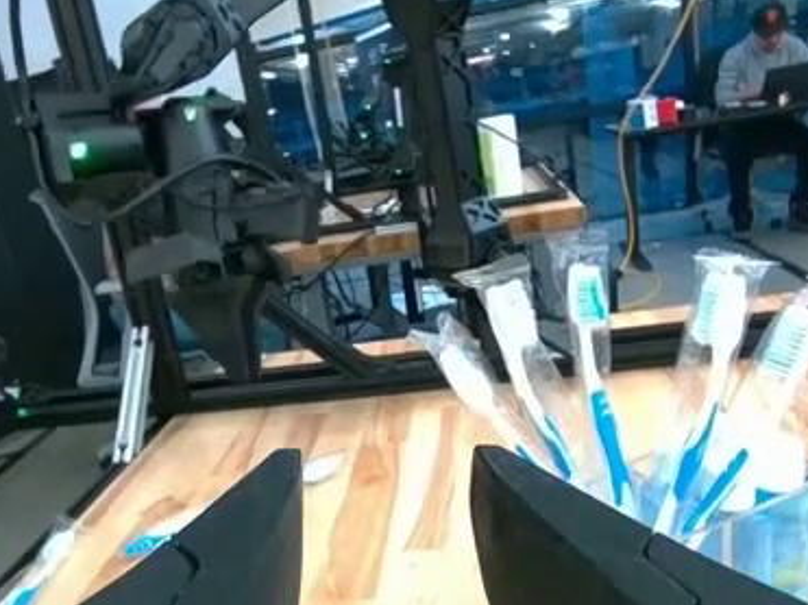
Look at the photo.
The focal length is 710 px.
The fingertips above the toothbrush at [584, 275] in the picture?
No
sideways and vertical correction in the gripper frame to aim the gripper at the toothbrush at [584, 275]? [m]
Right: 0.113 m, then down: 0.025 m
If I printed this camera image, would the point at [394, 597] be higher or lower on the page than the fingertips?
Lower
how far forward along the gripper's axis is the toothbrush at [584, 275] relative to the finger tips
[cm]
Around 24.5 cm
